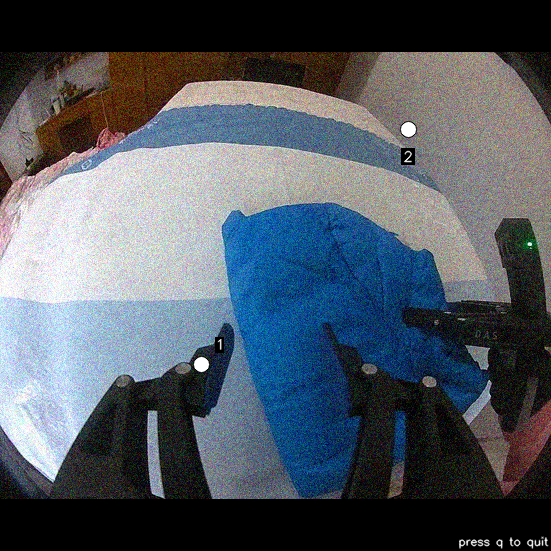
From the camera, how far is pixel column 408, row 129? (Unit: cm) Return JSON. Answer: {"value_cm": 69.8}
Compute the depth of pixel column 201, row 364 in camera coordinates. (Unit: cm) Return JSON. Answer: {"value_cm": 7.7}
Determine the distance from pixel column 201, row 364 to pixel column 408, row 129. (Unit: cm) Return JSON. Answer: {"value_cm": 120.5}
